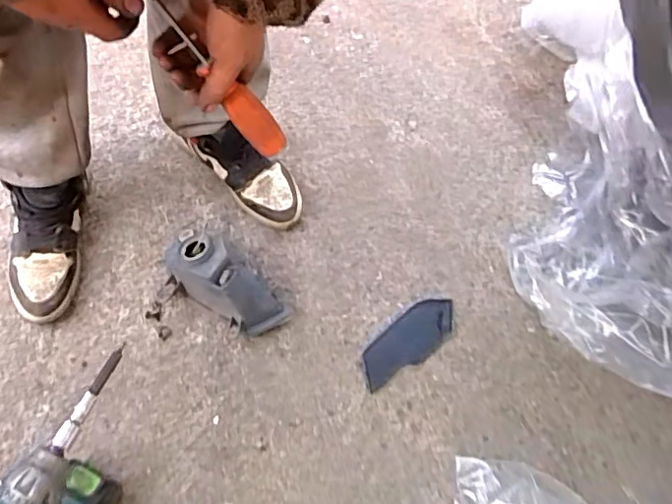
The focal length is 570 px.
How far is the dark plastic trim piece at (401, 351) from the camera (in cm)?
86.5
